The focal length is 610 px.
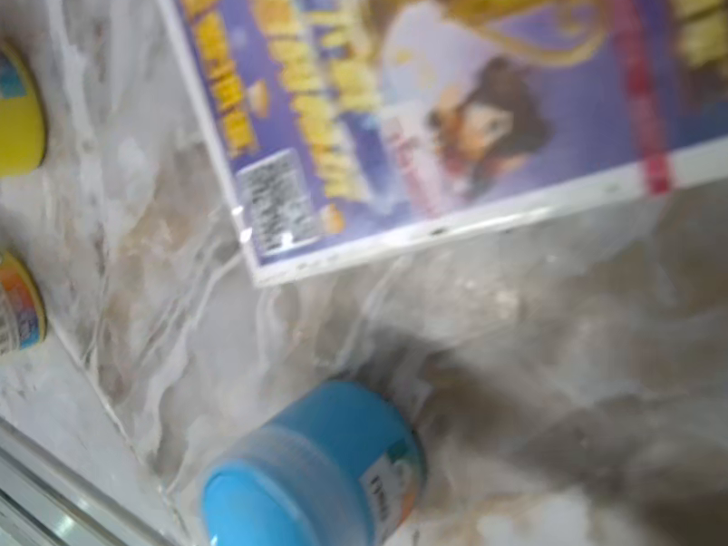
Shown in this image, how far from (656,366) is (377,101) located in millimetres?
56

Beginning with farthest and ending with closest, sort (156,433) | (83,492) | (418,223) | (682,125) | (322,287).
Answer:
(83,492) > (156,433) > (322,287) > (418,223) > (682,125)

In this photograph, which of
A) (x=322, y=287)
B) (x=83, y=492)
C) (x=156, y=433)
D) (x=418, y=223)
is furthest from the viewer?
(x=83, y=492)

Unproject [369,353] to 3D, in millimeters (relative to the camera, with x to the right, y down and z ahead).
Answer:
(1, 16, 126)

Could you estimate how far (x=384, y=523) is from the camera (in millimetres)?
115

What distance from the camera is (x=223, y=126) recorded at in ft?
0.35

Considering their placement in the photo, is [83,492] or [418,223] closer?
[418,223]

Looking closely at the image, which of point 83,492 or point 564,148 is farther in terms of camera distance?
point 83,492

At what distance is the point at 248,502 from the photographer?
0.11 m

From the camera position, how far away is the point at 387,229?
9.0cm

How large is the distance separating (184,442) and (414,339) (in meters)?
0.10

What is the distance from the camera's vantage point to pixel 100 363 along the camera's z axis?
19.5 centimetres

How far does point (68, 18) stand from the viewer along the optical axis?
0.15m

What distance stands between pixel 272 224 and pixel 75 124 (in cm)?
8.8

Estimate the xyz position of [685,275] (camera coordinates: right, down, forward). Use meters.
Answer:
(0.046, 0.001, 0.086)

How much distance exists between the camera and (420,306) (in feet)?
0.38

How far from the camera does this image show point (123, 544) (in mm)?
230

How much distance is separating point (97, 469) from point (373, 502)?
150 mm

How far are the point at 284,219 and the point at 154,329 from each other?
85mm

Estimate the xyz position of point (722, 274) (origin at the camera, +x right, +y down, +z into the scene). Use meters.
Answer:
(0.049, 0.000, 0.083)

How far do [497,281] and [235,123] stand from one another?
0.05 m

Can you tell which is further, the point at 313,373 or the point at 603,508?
the point at 313,373

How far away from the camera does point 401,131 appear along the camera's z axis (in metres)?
0.09
